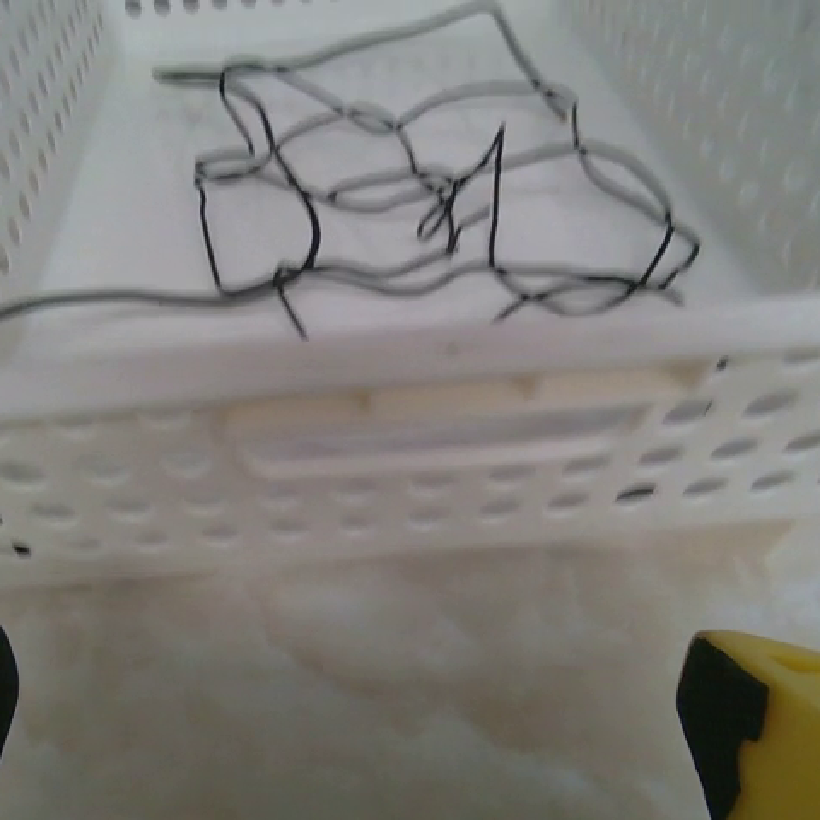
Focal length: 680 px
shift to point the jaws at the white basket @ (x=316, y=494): left: 0.2 inches / up: 0.1 inches
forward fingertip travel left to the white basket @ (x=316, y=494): 1.6 inches
